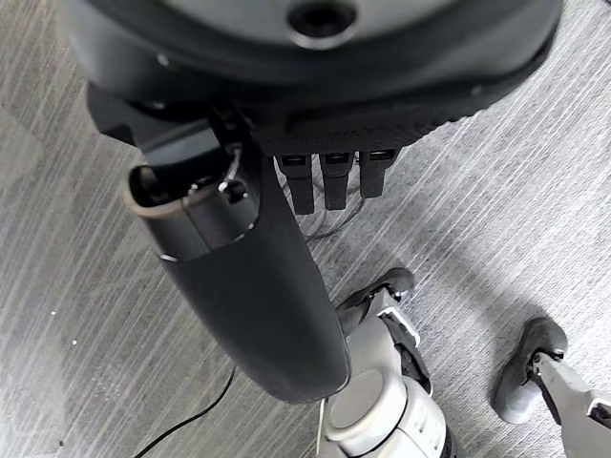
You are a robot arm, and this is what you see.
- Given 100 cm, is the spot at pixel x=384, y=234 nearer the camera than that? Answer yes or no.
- yes
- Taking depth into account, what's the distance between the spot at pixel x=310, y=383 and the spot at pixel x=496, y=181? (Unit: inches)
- approx. 21.7 in
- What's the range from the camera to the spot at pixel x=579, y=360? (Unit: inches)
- approx. 19.7 in
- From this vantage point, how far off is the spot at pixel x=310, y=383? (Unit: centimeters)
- approx. 9.9 cm
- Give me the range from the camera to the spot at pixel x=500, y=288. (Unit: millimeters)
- approx. 519 mm
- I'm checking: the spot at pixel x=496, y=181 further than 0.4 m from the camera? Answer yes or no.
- yes
